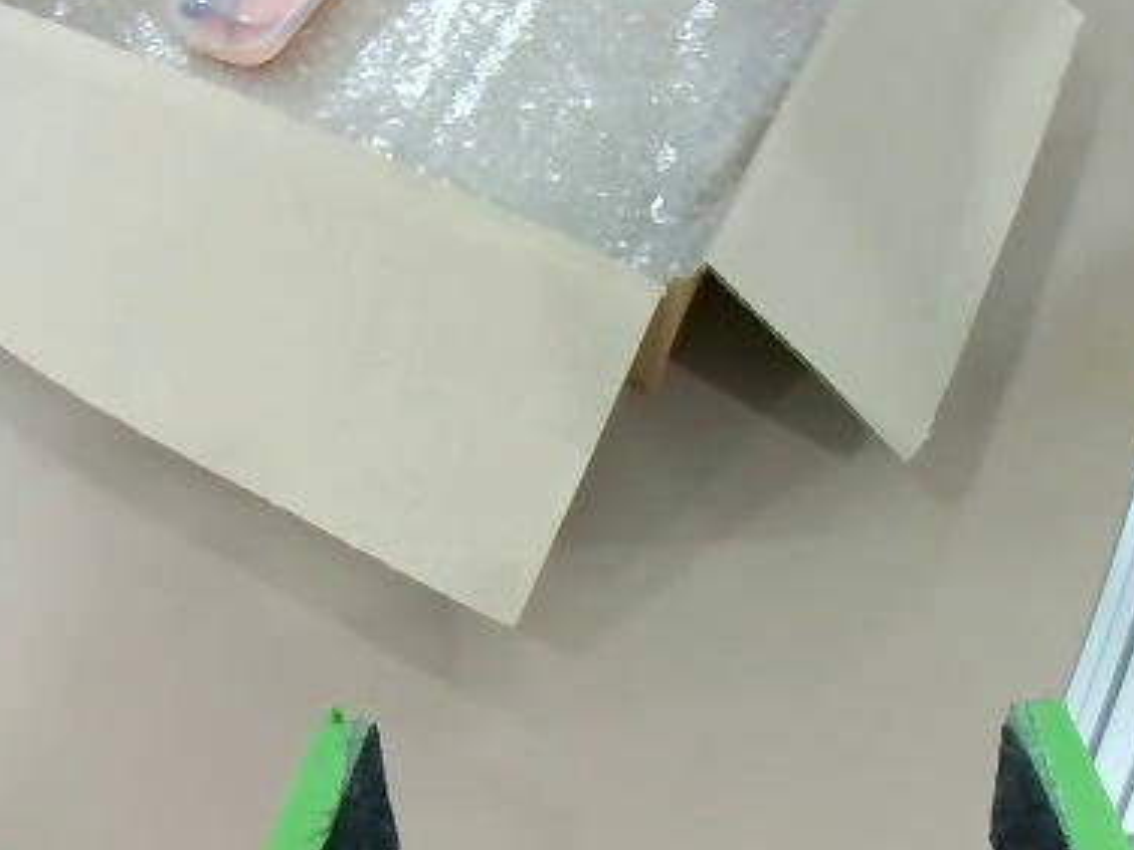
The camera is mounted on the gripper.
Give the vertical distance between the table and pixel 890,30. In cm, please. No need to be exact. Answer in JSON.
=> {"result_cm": 9}
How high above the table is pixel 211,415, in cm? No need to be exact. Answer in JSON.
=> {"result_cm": 4}
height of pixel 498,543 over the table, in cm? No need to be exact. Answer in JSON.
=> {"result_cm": 4}
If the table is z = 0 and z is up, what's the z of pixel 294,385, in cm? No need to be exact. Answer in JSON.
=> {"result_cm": 5}
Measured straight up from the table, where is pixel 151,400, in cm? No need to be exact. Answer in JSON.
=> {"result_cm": 3}
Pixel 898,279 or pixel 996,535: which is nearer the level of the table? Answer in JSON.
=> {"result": "pixel 996,535"}
